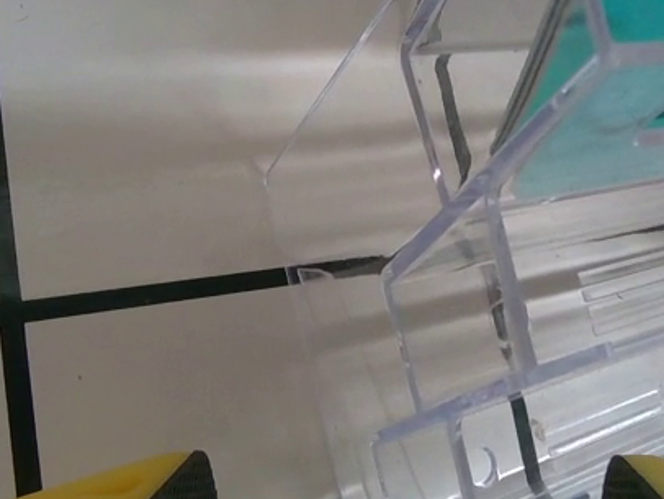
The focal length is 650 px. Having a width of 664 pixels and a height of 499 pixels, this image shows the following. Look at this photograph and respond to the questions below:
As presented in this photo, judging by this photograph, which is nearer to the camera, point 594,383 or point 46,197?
point 46,197

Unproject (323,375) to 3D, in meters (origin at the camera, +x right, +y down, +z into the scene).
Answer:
(-0.002, 0.026, 0.135)

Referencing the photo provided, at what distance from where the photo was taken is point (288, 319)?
0.136 meters

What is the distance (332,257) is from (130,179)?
4.4 cm

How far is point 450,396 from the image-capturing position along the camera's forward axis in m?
0.143

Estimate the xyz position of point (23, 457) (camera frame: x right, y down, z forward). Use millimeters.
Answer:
(-53, 36, 117)

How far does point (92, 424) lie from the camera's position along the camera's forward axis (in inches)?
4.76

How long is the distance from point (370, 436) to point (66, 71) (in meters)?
0.096

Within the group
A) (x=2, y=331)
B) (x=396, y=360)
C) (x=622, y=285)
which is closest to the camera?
(x=2, y=331)

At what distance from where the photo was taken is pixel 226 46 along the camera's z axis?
5.69 inches

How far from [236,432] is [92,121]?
6.7 centimetres

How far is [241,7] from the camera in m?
0.148

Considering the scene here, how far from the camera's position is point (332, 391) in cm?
13.5

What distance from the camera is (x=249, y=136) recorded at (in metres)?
0.142

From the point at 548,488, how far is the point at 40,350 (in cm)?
11.2

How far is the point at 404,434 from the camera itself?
0.138 m

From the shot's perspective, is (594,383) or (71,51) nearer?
(71,51)
